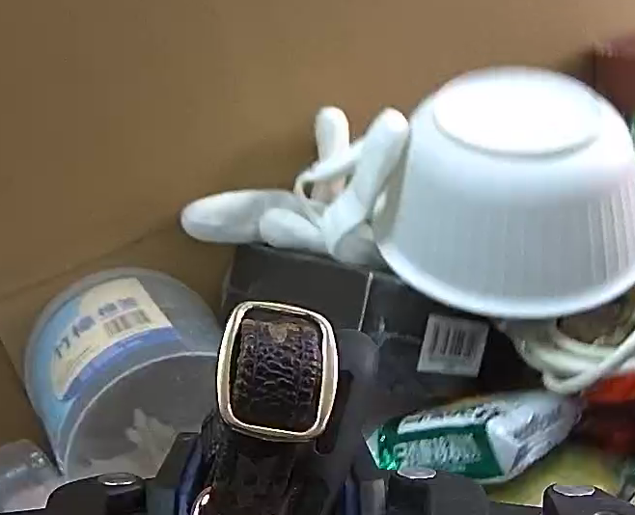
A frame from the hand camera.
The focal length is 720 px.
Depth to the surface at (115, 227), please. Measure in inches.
It's 12.0 in away.
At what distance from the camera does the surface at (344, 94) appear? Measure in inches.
13.1 in.
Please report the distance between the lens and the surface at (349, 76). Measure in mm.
332 mm.
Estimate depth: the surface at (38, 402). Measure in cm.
Estimated at 29.1 cm.
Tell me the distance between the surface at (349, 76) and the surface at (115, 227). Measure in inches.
The distance is about 5.1 in.
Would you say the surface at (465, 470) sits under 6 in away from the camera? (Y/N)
N
